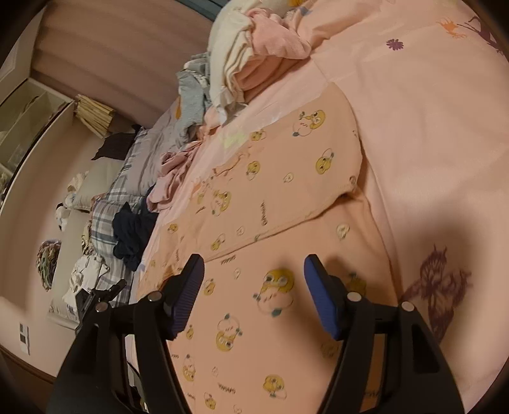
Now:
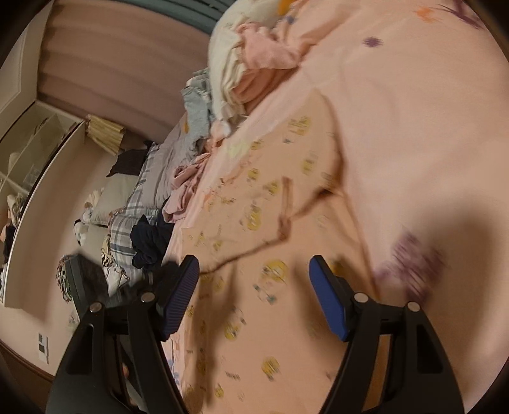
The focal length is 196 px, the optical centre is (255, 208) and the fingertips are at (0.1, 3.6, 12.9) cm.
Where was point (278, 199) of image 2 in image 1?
[283, 197]
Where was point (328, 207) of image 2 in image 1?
[347, 213]
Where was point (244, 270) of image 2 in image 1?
[239, 274]
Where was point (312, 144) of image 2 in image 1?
[326, 139]
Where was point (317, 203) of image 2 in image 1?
[334, 208]
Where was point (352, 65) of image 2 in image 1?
[370, 64]
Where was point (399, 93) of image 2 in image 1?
[428, 101]
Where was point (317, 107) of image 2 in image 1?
[335, 101]
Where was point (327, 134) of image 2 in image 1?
[348, 132]
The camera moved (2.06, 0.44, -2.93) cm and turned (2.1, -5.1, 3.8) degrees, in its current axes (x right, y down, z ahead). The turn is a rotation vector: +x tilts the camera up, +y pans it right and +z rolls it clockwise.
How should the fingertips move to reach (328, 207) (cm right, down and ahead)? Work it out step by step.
Same point in image 1: (347, 213)
Lens distortion: too large to triangulate
Depth by eye ≈ 15.9 cm
Right of the camera ≈ 6.3 cm
Down from the camera ≈ 0.0 cm
Offset = (right, down, depth) − fingertips = (6.3, 0.0, 15.9) − (0.1, 3.6, 12.9) = (6.2, -3.6, 3.0) cm
If I closed now, would that point be between the fingertips? no
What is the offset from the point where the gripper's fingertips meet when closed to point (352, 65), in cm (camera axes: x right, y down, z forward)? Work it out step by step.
Same point in image 1: (370, 64)
Lens distortion: too large to triangulate
Depth by eye ≈ 18.5 cm
Right of the camera ≈ 12.9 cm
Down from the camera ≈ -19.0 cm
Offset = (right, down, depth) − fingertips = (12.9, -19.0, 18.5) − (0.1, 3.6, 12.9) = (12.8, -22.6, 5.6) cm
If I closed now, would that point be between the fingertips? no
